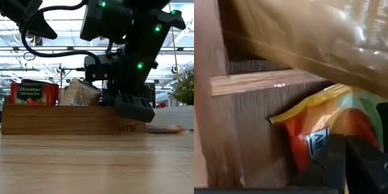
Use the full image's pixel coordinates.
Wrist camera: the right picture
Could you estimate how far the orange-yellow tea packet at (319, 124) is from the camera? Use inches. Round it.
4 in
What's the camera's distance to pixel (259, 64)? Use inches. Round it.
4 in
Quick one: depth of pixel (303, 88)? Use inches. Round it.
5 in
